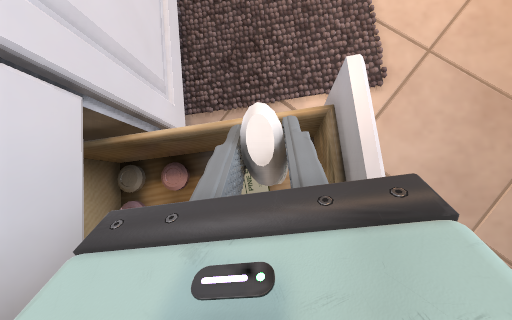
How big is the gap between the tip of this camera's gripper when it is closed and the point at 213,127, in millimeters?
145

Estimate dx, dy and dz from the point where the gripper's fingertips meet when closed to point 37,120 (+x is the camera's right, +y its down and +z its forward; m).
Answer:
(-0.198, -0.013, 0.009)

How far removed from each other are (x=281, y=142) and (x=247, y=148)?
2.3cm

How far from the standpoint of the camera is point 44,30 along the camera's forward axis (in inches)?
8.24

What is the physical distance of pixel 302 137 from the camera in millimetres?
135

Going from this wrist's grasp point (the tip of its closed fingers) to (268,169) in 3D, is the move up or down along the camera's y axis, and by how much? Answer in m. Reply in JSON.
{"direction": "down", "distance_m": 0.028}

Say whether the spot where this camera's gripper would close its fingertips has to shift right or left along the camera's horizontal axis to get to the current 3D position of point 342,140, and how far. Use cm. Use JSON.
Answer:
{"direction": "right", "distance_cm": 9.9}

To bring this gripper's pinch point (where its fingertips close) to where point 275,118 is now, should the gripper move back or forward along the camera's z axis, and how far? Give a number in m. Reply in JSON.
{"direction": "back", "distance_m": 0.035}

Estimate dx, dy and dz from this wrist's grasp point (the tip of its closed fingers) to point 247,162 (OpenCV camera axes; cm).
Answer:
(-1.3, 2.3, -3.6)

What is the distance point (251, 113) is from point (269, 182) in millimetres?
47

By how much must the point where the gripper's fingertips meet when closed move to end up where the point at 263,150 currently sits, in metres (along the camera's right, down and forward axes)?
(-0.003, 0.016, -0.045)

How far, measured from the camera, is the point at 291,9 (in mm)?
596

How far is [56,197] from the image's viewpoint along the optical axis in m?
0.201

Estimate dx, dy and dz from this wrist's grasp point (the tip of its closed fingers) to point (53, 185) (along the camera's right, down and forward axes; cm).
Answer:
(-19.0, 4.4, 1.6)

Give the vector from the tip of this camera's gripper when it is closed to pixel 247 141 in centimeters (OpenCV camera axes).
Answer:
(-1.3, 1.0, -4.2)

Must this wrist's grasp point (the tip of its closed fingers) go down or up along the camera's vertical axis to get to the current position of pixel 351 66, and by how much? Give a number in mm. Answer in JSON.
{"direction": "up", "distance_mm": 71}

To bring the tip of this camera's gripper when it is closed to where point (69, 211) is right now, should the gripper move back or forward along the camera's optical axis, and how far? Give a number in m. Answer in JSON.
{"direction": "forward", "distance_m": 0.027}

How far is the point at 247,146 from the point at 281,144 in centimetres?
2.3

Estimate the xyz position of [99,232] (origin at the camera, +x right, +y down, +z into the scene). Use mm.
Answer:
(-53, 25, 76)

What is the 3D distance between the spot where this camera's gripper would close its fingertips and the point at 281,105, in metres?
0.414
